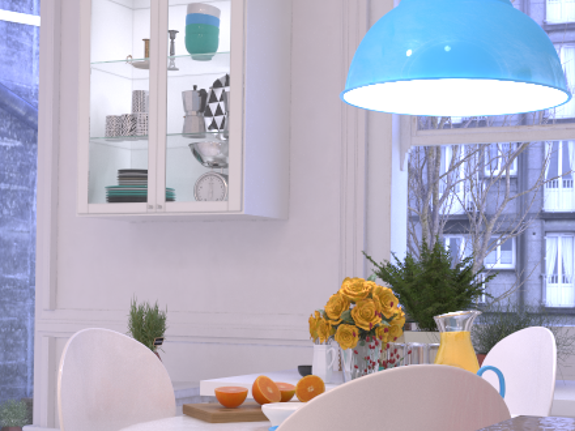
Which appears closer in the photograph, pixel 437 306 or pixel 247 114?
pixel 437 306

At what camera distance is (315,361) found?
12.9ft

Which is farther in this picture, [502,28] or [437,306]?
[437,306]

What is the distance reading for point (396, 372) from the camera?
1.50m

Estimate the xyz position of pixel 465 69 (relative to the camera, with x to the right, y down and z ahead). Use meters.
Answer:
(0.40, -0.32, 2.58)

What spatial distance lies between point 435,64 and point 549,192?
5.48 meters

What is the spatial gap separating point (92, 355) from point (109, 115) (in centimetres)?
243

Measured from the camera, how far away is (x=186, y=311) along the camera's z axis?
522 centimetres

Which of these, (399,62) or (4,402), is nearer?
(399,62)

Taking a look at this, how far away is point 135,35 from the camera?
195 inches

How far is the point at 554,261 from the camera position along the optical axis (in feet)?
25.6

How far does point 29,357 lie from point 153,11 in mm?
2481

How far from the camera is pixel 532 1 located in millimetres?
4719

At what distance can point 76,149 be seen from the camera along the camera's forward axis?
5.55 m

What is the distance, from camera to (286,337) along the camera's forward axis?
4949 millimetres

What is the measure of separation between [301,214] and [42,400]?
62.8 inches

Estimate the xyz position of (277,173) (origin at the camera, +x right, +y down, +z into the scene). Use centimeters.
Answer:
(-4, -18, 493)

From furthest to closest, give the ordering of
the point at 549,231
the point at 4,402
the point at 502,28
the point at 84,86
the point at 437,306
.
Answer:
the point at 549,231 → the point at 4,402 → the point at 84,86 → the point at 437,306 → the point at 502,28

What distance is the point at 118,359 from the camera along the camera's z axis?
9.08 feet

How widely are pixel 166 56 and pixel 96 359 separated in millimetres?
2377

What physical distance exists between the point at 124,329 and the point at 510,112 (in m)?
2.76

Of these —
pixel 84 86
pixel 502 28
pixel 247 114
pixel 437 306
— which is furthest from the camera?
pixel 84 86

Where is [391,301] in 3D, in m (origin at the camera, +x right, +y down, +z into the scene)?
(0.24, 0.20, 2.71)
